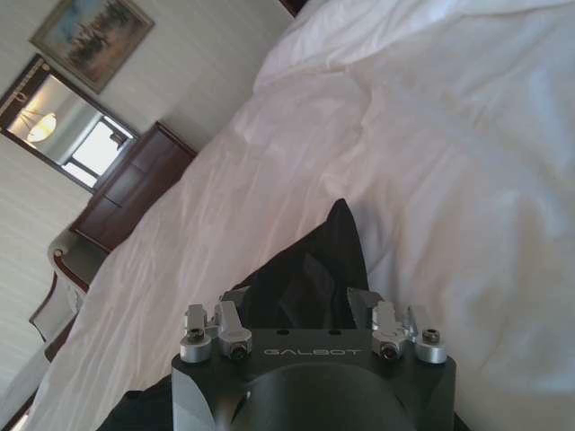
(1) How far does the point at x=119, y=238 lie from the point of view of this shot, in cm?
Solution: 292.0
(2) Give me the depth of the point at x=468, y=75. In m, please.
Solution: 0.334
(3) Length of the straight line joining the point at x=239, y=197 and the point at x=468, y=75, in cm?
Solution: 41.6
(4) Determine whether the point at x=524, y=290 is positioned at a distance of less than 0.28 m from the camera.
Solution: Yes
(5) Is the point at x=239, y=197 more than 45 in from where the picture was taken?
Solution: No
